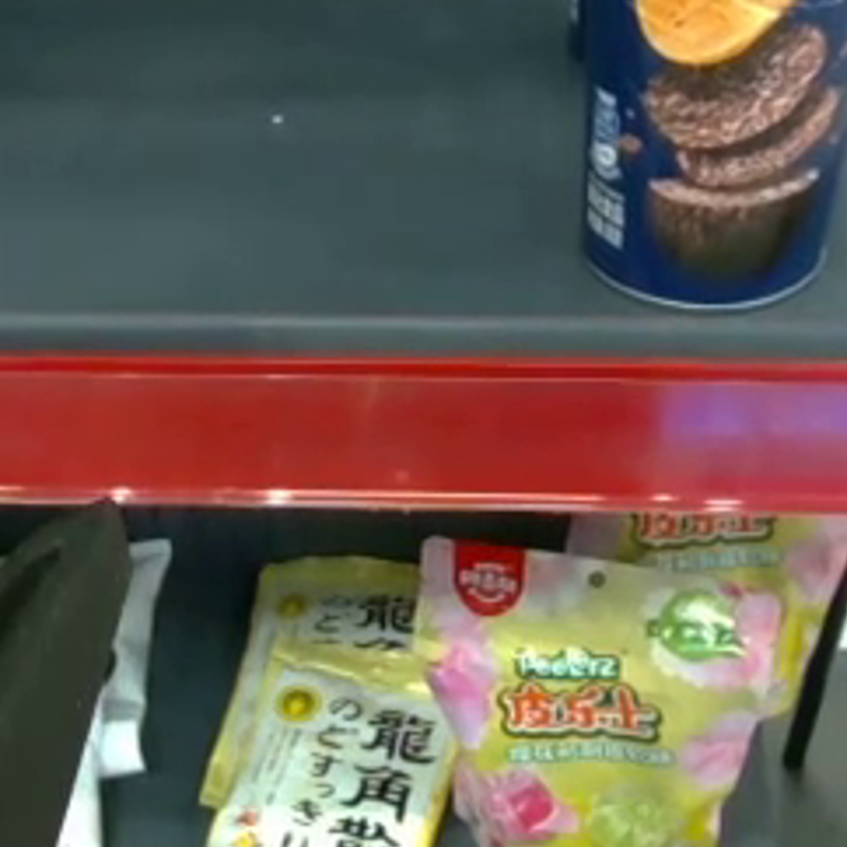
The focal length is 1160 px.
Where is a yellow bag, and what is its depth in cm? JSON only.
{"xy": [341, 757], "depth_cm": 66.2}
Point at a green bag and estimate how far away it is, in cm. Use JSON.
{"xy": [607, 708], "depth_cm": 54.8}
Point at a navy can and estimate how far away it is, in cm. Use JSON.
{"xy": [722, 110], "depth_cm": 25.5}
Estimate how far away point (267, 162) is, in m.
0.36
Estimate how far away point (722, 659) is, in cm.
51.8
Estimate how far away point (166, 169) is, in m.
0.36
